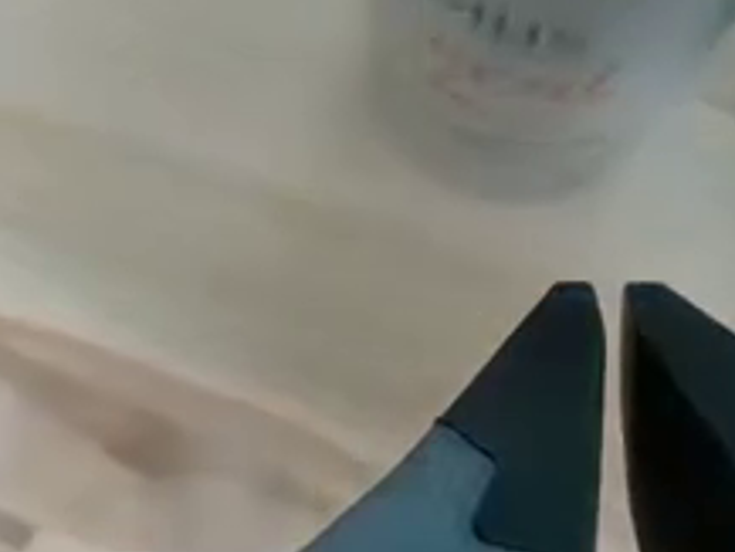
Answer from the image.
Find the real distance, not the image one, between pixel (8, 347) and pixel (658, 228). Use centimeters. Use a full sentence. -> Going straight from pixel (8, 347) to pixel (658, 228) covers 22.8 cm.
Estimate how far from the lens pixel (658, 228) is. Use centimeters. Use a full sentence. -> Looking through the camera, pixel (658, 228) is about 21.5 cm away.
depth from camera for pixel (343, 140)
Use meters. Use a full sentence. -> Measured from the camera, pixel (343, 140) is 0.220 m away.
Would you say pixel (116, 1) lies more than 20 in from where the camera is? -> Nope
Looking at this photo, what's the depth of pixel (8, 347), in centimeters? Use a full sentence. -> The estimated depth of pixel (8, 347) from the camera is 36.6 cm.
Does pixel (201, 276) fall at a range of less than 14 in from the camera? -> Yep
